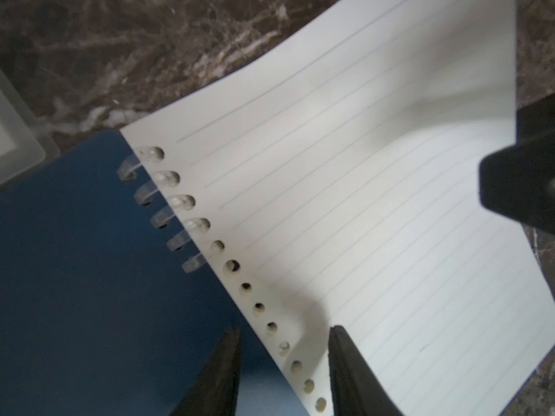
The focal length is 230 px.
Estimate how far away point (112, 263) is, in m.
0.088
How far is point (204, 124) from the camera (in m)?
0.092
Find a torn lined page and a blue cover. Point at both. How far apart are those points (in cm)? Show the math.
Torn lined page: at (324, 153), depth: about 10.0 cm
Blue cover: at (88, 330), depth: about 8.7 cm
Difference across the image: about 11.1 cm
Depth difference = 10.0 - 8.7 = 1.3 cm
Total distance = sqrt(difference across the image^2 + depth difference^2) = sqrt(11.1^2 + 1.3^2) = 11.2 cm
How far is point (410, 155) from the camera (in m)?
0.110
